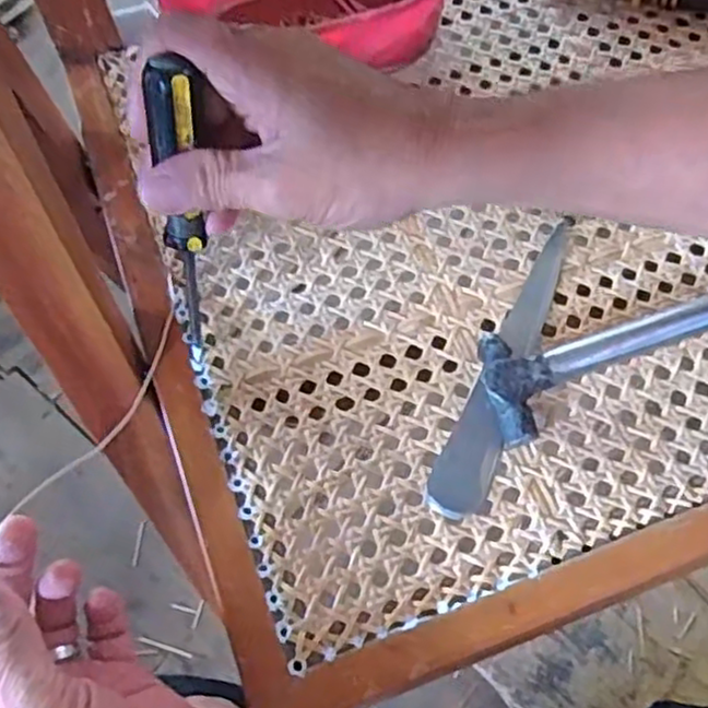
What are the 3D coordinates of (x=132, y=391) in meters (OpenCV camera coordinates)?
(-0.118, 0.020, 0.402)

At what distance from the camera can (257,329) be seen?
42.1 cm

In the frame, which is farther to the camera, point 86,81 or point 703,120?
point 86,81

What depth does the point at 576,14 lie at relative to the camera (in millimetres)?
528

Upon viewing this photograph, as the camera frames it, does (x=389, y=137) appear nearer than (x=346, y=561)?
Yes

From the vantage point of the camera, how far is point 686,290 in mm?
422

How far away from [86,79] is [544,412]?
37.1 cm

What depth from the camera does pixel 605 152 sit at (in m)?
0.288

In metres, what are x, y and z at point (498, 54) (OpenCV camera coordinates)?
(0.098, -0.203, 0.511)

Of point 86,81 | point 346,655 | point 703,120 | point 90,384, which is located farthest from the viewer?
point 86,81

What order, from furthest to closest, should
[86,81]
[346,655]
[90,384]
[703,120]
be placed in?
[86,81] → [90,384] → [346,655] → [703,120]

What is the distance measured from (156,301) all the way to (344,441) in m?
0.138

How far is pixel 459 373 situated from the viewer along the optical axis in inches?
15.99

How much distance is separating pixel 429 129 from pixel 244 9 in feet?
0.987

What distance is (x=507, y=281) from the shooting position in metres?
0.430

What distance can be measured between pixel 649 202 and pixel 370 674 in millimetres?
242

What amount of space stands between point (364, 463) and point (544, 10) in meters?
0.357

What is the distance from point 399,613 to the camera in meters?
0.351

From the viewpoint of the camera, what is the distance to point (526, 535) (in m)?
0.365

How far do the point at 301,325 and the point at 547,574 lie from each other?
0.187 metres

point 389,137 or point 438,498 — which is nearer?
point 389,137

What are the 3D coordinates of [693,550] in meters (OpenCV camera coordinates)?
(0.167, 0.097, 0.360)

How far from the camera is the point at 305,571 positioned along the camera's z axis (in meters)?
0.361
